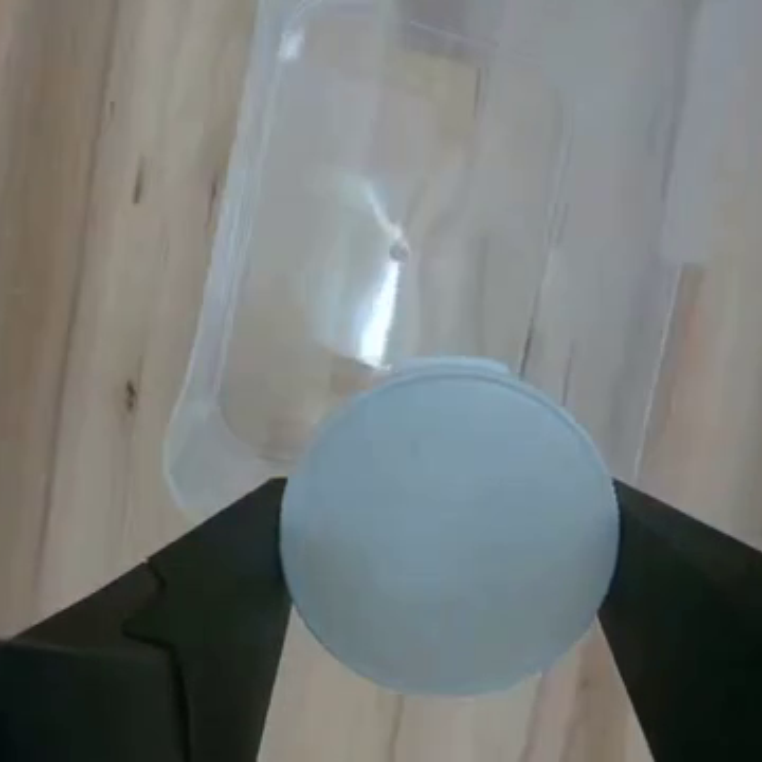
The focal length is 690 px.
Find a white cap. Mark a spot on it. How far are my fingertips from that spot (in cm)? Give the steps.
Where the fingertips would meet: at (442, 502), depth ~ 10.9 cm
White cap: at (449, 525), depth ~ 8.7 cm
Ahead = object depth - fingertip depth = 8.7 - 10.9 = -2.2 cm
Right of the fingertips ~ -0.1 cm
Down from the fingertips ~ -0.1 cm
Straight-line distance = sqrt(ahead**2 + right**2 + down**2) = sqrt((-2.2)**2 + (-0.1)**2 + (-0.1)**2) = 2.2 cm
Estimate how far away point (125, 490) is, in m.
0.258
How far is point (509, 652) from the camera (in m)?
0.090
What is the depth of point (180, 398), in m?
0.259
